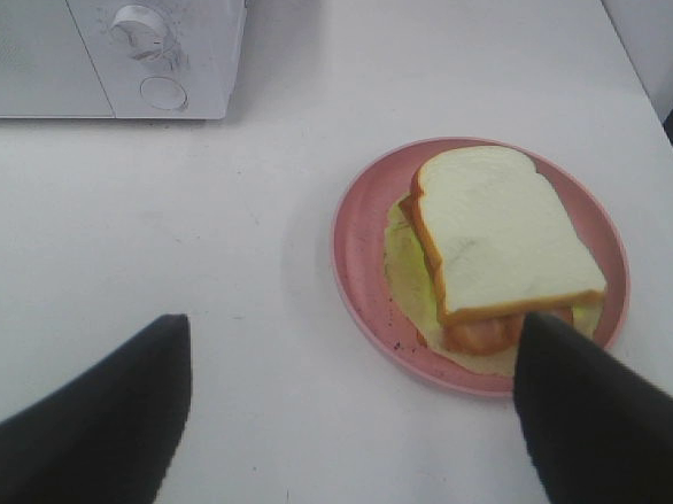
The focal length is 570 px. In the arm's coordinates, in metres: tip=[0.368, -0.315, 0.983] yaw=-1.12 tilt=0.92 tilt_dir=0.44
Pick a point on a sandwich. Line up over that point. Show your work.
Sandwich: pixel (499, 233)
Where the gripper would land: (340, 492)
Offset right in the picture: about 0.104 m
Offset up in the picture: about 0.151 m
Picture right, in the arm's axes = (cos(yaw), sin(yaw)) = (cos(-1.12), sin(-1.12)) = (0.436, -0.900)
Picture up, in the arm's axes = (-sin(yaw), cos(yaw)) = (0.900, 0.436)
Move = offset right * picture right + offset up * picture up = 0.104 * (0.436, -0.900) + 0.151 * (0.900, 0.436) = (0.181, -0.028) m
Goal = tip + move = (0.368, -0.315) + (0.181, -0.028) = (0.549, -0.343) m
Distance to move = sqrt(0.181^2 + (-0.028)^2) = 0.183 m
Lined up before moving (within 0.02 m)? 0.183 >= 0.02, so no
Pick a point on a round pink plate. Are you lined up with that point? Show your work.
Round pink plate: pixel (360, 239)
Where the gripper would land: (340, 492)
Offset right in the picture: about 0.013 m
Offset up in the picture: about 0.170 m
Picture right, in the arm's axes = (cos(yaw), sin(yaw)) = (cos(-1.12), sin(-1.12)) = (0.436, -0.900)
Picture up, in the arm's axes = (-sin(yaw), cos(yaw)) = (0.900, 0.436)
Move = offset right * picture right + offset up * picture up = 0.013 * (0.436, -0.900) + 0.170 * (0.900, 0.436) = (0.159, 0.062) m
Goal = tip + move = (0.368, -0.315) + (0.159, 0.062) = (0.527, -0.253) m
Distance to move = sqrt(0.159^2 + 0.062^2) = 0.171 m
Lined up (within 0.02 m)? 0.171 >= 0.02, so no
